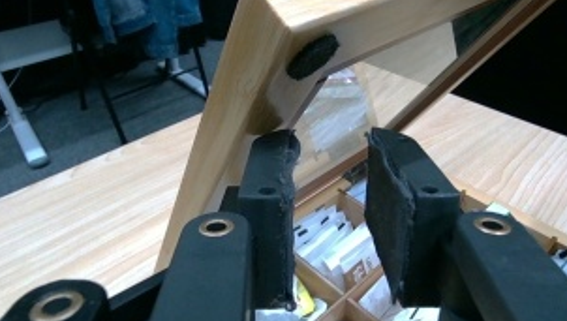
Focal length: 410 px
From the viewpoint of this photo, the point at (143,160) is 19 in away.
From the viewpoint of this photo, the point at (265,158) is 4 in away.
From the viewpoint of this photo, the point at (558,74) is 29 in away.
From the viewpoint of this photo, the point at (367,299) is 10 in away.
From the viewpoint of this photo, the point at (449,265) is 3 in away.
